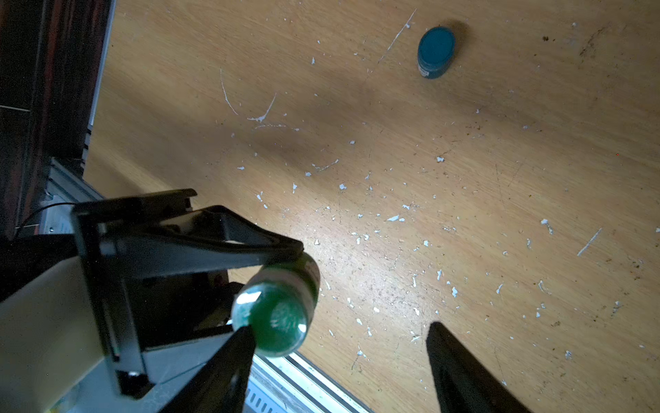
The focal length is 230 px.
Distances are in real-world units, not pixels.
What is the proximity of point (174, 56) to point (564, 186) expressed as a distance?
52.4cm

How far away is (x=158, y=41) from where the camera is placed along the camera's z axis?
362mm

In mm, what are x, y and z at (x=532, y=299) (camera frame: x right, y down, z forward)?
(217, 93, 244)

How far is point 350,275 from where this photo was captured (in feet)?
1.002

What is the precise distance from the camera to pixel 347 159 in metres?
0.289

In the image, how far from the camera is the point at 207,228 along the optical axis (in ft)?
0.493

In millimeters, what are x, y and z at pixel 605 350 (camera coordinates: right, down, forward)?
(279, 136, 229)

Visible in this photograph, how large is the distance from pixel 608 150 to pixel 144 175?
1.998 ft

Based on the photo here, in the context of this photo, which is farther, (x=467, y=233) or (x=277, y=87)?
(x=277, y=87)

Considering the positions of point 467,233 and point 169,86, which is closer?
point 467,233

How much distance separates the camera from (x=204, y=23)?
333 mm

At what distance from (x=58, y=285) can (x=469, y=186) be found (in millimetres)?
315

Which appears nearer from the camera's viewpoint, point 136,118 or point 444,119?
point 444,119

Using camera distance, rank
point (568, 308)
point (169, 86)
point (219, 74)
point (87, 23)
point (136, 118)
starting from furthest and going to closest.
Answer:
point (87, 23), point (136, 118), point (169, 86), point (219, 74), point (568, 308)

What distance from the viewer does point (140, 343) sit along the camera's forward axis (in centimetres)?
12.1

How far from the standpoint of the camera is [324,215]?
1.007 ft

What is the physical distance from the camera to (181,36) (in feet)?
1.142

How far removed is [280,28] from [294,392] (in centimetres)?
48.1

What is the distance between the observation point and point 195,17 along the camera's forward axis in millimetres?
337

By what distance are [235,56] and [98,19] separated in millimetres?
329

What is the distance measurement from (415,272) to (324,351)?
17.0 cm

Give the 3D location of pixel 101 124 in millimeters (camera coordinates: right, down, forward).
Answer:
(-407, -135, 421)

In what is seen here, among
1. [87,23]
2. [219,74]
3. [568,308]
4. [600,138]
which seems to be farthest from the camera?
[87,23]
